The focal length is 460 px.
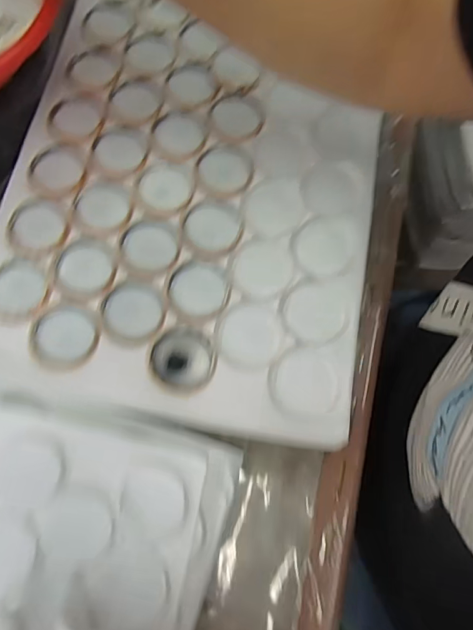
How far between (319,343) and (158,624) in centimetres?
22.6

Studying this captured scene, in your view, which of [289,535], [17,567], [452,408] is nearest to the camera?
[452,408]

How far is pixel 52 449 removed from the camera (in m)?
0.334

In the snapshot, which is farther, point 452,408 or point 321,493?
point 321,493

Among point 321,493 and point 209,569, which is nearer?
point 209,569

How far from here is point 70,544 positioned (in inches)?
12.42

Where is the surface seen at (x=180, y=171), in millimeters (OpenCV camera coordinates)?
(-49, -125, 394)

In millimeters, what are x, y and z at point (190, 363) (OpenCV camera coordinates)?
(-36, 37, 348)

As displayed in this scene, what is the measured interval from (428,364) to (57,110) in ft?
1.386

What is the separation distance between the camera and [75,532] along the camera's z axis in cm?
31.8

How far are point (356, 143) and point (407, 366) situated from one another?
21.8 centimetres

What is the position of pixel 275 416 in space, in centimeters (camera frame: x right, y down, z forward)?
(2.8, 7.6, 34.1)

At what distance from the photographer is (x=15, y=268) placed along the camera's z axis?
1.177 ft

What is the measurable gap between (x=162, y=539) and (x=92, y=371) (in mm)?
131

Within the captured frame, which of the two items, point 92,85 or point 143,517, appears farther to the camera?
point 92,85

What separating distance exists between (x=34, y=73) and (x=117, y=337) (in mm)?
240

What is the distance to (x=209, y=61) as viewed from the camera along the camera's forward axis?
430 mm

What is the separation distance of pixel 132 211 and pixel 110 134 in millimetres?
83

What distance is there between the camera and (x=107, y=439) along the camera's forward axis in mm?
337

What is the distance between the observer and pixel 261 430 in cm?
33.8

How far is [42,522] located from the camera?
0.320 m

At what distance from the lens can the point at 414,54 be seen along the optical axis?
27.8 cm

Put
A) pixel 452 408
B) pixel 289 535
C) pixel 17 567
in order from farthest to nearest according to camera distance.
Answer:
pixel 289 535, pixel 17 567, pixel 452 408
